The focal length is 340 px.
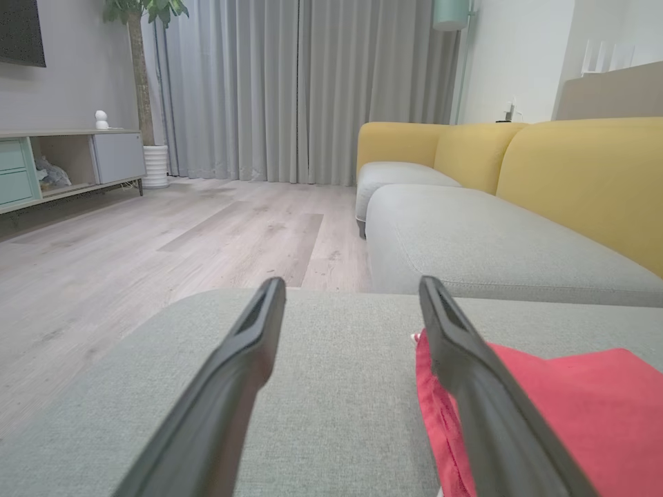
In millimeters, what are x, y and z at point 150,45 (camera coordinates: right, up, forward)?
(-1729, 1944, 3325)

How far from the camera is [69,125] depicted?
2392 mm

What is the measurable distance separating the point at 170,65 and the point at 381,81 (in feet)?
6.833

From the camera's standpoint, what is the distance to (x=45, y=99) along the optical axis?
7.170 feet

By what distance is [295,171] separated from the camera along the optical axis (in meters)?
3.687

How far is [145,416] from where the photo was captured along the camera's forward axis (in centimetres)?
25.2

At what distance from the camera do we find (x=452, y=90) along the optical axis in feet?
11.117

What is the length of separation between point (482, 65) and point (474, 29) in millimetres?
489

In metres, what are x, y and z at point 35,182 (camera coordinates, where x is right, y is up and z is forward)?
(-1.518, 0.339, 1.767)

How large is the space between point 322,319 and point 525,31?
2.385 m

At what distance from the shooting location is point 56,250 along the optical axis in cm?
157.9

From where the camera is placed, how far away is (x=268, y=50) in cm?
333.6

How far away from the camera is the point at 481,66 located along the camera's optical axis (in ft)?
8.622

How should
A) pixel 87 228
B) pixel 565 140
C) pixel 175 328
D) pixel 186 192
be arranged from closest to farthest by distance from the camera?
pixel 175 328 < pixel 565 140 < pixel 87 228 < pixel 186 192

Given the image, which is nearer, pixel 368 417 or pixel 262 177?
pixel 368 417

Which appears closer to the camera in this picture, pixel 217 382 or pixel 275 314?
pixel 217 382

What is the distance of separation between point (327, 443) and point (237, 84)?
379.0cm
